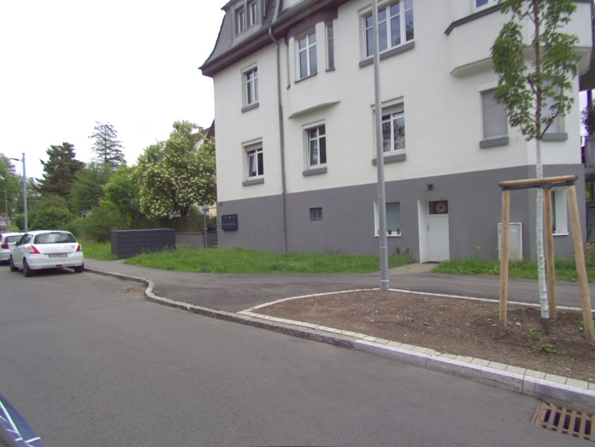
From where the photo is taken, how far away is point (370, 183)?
490 inches

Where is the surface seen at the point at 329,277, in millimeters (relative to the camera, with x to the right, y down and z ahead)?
(758, 1239, 8796)

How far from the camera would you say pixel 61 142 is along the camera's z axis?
71.3 meters

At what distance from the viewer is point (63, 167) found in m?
68.9

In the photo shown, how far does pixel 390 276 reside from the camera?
27.9ft

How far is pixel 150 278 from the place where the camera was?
9.95 m

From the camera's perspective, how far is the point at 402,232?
11.8 meters

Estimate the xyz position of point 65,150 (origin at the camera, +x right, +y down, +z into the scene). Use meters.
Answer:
(-45.23, -13.87, 72.25)

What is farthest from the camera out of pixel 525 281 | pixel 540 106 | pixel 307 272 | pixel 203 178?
pixel 203 178

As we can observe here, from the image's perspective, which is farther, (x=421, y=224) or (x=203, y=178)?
(x=203, y=178)

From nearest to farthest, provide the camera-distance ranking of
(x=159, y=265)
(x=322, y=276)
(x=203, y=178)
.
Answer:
1. (x=322, y=276)
2. (x=159, y=265)
3. (x=203, y=178)

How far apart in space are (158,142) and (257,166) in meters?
7.51

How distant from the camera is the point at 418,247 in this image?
37.0 ft

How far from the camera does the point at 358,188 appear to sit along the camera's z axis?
12.8 metres

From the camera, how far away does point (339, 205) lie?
1339 centimetres

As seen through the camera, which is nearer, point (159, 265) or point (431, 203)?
point (431, 203)

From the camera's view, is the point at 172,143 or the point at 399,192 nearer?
the point at 399,192

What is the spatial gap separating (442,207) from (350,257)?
10.4ft

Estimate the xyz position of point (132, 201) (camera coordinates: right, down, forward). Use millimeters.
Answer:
(-11399, -1482, 25659)

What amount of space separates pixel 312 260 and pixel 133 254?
9.65 meters

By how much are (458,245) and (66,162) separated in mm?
79184

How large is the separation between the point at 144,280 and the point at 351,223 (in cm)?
692

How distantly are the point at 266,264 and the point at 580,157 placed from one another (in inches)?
346
